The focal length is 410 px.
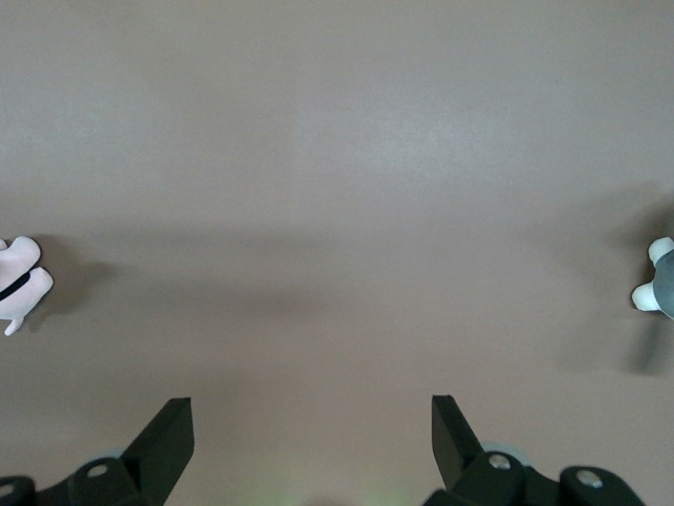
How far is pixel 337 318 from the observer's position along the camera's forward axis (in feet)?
2.054

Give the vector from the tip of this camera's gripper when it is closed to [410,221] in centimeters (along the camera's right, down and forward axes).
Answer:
(11.4, -10.8, 43.3)

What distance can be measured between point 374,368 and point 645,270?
430 mm

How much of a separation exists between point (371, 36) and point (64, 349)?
0.668 metres

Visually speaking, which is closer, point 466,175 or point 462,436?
point 462,436

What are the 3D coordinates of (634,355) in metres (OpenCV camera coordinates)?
(0.456, 0.156, 0.623)

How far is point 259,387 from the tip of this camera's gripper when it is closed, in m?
0.522

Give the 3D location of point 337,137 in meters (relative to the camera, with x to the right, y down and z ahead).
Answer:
(-0.003, -0.166, 0.579)

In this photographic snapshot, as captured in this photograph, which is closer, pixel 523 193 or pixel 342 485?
pixel 523 193

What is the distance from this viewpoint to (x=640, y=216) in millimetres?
586

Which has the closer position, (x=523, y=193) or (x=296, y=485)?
(x=523, y=193)

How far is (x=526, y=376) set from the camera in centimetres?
63.4

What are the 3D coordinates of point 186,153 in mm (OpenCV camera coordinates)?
(-221, -147, 588)

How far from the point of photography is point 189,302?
0.628m

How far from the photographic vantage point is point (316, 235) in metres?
0.604

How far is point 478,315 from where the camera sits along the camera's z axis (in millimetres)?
619

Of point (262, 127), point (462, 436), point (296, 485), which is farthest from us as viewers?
point (296, 485)

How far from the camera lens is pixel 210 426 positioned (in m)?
0.665

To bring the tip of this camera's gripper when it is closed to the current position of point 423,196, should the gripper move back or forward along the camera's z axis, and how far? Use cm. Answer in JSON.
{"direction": "forward", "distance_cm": 42.6}

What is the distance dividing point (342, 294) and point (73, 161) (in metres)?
0.444

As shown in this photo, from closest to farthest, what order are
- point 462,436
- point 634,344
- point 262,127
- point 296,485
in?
point 462,436, point 262,127, point 634,344, point 296,485

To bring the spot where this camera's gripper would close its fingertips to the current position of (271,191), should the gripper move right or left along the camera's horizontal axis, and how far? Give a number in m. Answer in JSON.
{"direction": "left", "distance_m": 0.089}

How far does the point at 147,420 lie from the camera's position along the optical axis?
26.22 inches

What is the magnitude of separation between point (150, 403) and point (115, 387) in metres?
0.061

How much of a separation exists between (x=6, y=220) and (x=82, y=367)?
0.253 meters

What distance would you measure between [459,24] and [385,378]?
0.523 meters

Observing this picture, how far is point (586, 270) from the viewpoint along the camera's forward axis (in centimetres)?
60.2
